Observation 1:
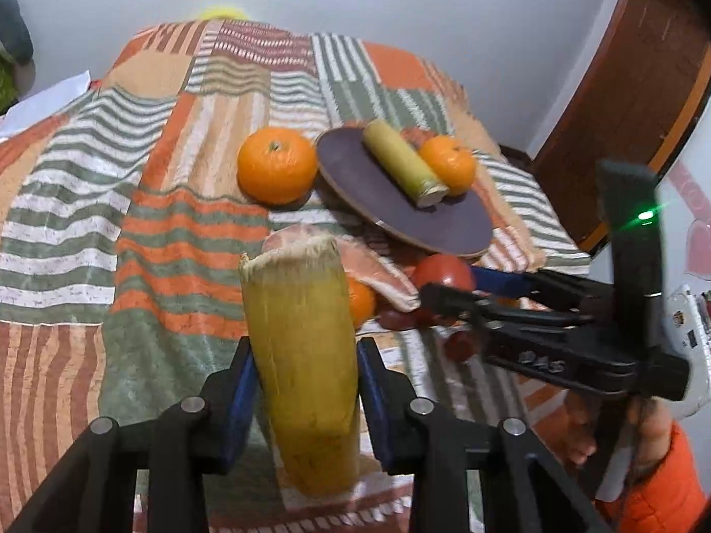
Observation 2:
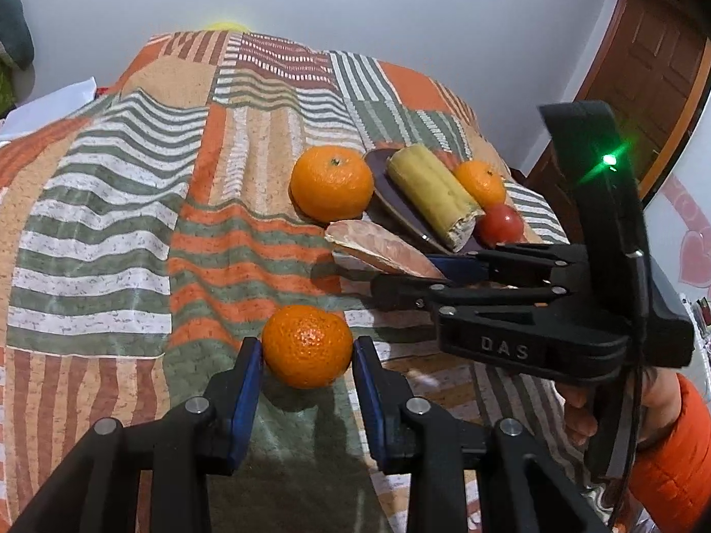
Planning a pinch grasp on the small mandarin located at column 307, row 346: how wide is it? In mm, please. 33 mm.
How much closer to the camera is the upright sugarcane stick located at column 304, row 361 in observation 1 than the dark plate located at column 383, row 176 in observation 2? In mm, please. 192 mm.
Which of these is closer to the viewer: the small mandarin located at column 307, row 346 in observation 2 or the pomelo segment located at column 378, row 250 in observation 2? The small mandarin.
